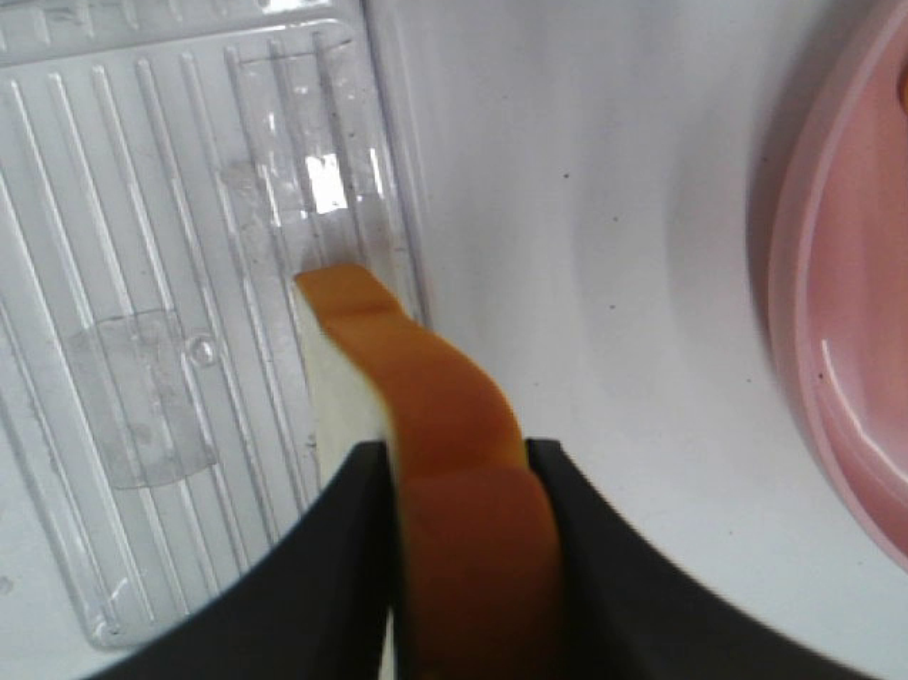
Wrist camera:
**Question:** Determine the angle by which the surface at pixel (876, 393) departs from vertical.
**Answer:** ~86°

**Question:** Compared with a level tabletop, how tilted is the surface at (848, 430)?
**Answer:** ~20°

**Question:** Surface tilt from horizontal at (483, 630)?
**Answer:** ~28°

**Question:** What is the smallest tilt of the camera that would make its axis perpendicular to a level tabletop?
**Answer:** ~18°

